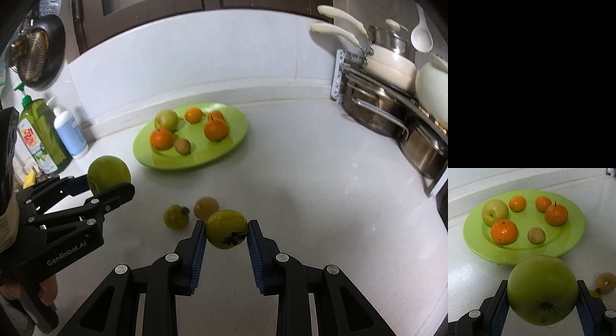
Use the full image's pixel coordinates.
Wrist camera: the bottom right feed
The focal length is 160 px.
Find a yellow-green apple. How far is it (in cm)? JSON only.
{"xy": [495, 211], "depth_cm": 25.9}
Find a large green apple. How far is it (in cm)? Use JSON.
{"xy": [543, 290], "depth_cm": 9.0}
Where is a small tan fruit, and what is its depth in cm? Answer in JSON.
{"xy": [536, 235], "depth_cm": 24.2}
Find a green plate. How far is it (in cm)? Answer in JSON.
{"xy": [570, 233], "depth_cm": 26.0}
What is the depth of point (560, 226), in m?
0.283
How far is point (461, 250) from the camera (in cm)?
25.0
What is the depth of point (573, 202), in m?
0.368
